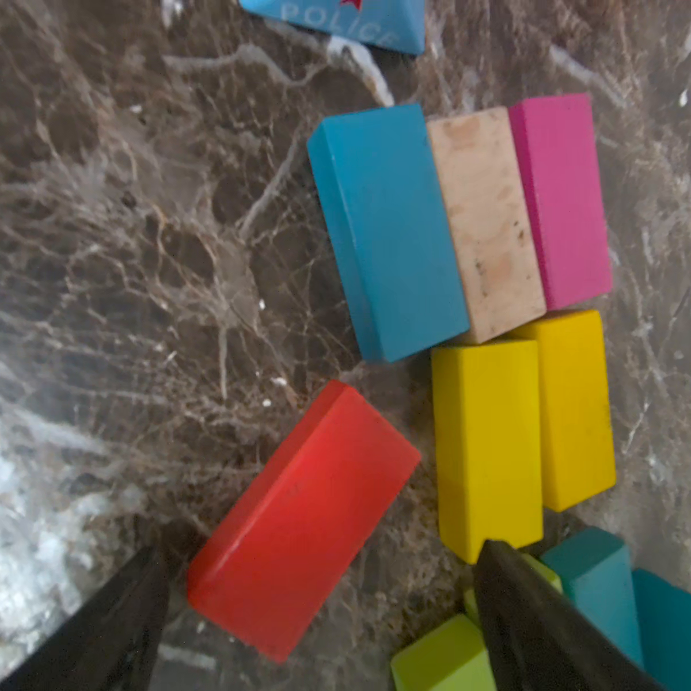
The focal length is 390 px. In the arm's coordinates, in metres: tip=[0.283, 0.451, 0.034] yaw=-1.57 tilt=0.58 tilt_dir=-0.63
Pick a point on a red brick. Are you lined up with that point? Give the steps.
Red brick: at (302, 520)
Going straight down, the gripper lands at: (324, 560)
Offset right in the picture ~ -0.006 m
Offset up in the picture ~ 0.010 m
Picture right, in the arm's axes = (cos(yaw), sin(yaw)) = (cos(-1.57), sin(-1.57)) = (0.001, -1.000)
Picture up, in the arm's axes = (-sin(yaw), cos(yaw)) = (1.000, 0.001)
Move = offset right * picture right + offset up * picture up = -0.006 * (0.001, -1.000) + 0.010 * (1.000, 0.001) = (0.010, 0.006) m
New position = tip + move = (0.283, 0.451) + (0.010, 0.006) = (0.293, 0.457) m
Distance to move = sqrt(0.010**2 + 0.006**2) = 0.012 m
Lined up (within 0.02 m)? 0.012 < 0.02, so yes
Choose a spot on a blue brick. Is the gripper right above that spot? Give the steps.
Blue brick: at (388, 234)
Going straight down, the gripper lands at: (324, 560)
Offset right in the picture ~ 0.017 m
Offset up in the picture ~ 0.077 m
Picture right, in the arm's axes = (cos(yaw), sin(yaw)) = (cos(-1.57), sin(-1.57)) = (0.001, -1.000)
Picture up, in the arm's axes = (-sin(yaw), cos(yaw)) = (1.000, 0.001)
Move = offset right * picture right + offset up * picture up = 0.017 * (0.001, -1.000) + 0.077 * (1.000, 0.001) = (0.077, -0.017) m
New position = tip + move = (0.283, 0.451) + (0.077, -0.017) = (0.360, 0.434) m
Distance to move = sqrt(0.077**2 + (-0.017)**2) = 0.079 m
Lined up (within 0.02 m)? 0.079 >= 0.02, so no
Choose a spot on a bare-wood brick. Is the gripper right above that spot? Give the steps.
Bare-wood brick: at (485, 221)
Going straight down, the gripper lands at: (324, 560)
Offset right in the picture ~ 0.049 m
Offset up in the picture ~ 0.084 m
Picture right, in the arm's axes = (cos(yaw), sin(yaw)) = (cos(-1.57), sin(-1.57)) = (0.001, -1.000)
Picture up, in the arm's axes = (-sin(yaw), cos(yaw)) = (1.000, 0.001)
Move = offset right * picture right + offset up * picture up = 0.049 * (0.001, -1.000) + 0.084 * (1.000, 0.001) = (0.084, -0.049) m
New position = tip + move = (0.283, 0.451) + (0.084, -0.049) = (0.367, 0.402) m
Distance to move = sqrt(0.084**2 + (-0.049)**2) = 0.097 m
Lined up (within 0.02 m)? 0.097 >= 0.02, so no
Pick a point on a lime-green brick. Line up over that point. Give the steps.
Lime-green brick: at (443, 659)
Going straight down, the gripper lands at: (324, 560)
Offset right in the picture ~ 0.042 m
Offset up in the picture ~ -0.039 m
Picture right, in the arm's axes = (cos(yaw), sin(yaw)) = (cos(-1.57), sin(-1.57)) = (0.001, -1.000)
Picture up, in the arm's axes = (-sin(yaw), cos(yaw)) = (1.000, 0.001)
Move = offset right * picture right + offset up * picture up = 0.042 * (0.001, -1.000) + (-0.039) * (1.000, 0.001) = (-0.039, -0.042) m
New position = tip + move = (0.283, 0.451) + (-0.039, -0.042) = (0.244, 0.409) m
Distance to move = sqrt((-0.039)**2 + (-0.042)**2) = 0.057 m
Lined up already (within 0.02 m)? 0.057 >= 0.02, so no
